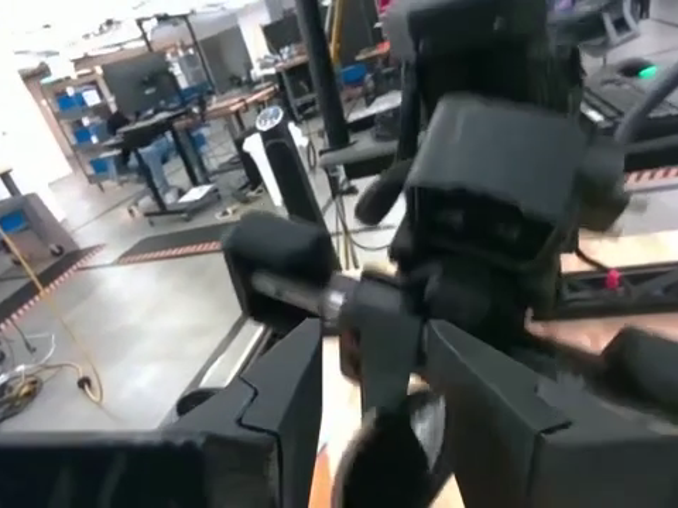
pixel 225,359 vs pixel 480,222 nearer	pixel 480,222
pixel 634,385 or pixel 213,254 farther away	pixel 213,254
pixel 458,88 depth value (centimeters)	18
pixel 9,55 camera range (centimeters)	463
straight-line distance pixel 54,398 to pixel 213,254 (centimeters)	147
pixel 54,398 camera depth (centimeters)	235
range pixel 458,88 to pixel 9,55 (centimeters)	595
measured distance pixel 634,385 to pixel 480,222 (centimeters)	7
